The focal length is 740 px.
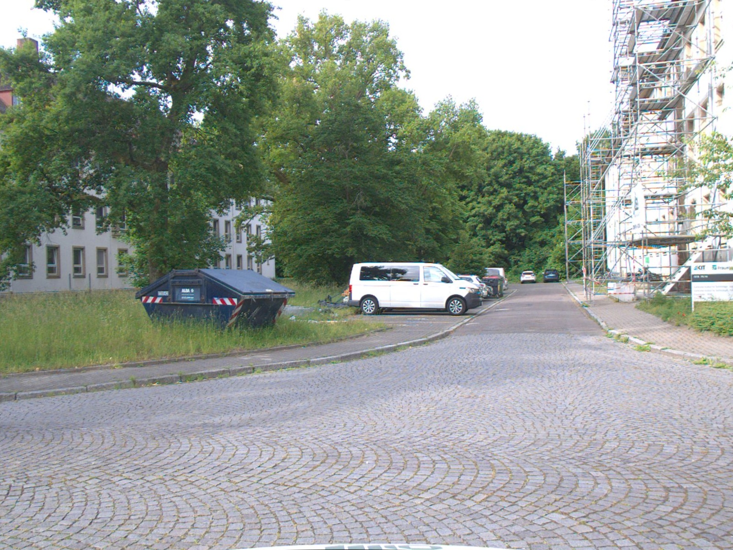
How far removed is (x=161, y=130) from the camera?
3613cm

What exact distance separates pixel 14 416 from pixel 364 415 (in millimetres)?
4371

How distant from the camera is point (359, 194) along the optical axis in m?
44.6

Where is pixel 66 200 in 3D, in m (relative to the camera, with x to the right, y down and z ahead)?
(-15.45, -3.66, 37.58)

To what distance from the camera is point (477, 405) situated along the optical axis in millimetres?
8401

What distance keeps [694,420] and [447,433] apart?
2.57m

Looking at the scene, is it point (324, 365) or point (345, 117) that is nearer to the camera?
point (324, 365)

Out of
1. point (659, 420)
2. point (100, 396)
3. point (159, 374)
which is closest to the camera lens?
point (659, 420)

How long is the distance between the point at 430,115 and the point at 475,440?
48.8 m

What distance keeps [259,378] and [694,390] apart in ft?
20.7

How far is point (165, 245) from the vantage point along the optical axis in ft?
106

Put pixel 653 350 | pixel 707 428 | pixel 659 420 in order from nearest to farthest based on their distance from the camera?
1. pixel 707 428
2. pixel 659 420
3. pixel 653 350

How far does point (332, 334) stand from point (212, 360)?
13.4 feet

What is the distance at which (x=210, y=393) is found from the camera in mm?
9957

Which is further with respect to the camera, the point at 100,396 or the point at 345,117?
the point at 345,117

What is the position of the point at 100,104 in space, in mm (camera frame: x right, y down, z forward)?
(-12770, -7813, 35128)

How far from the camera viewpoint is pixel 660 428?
278 inches

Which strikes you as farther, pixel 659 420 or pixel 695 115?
pixel 695 115

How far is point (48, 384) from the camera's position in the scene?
11.9 metres

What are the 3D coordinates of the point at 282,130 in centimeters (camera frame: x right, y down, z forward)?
(-535, -872, 4682)

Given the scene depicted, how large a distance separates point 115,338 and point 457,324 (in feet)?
37.6

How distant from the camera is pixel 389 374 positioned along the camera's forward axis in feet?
37.6

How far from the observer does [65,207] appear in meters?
36.4
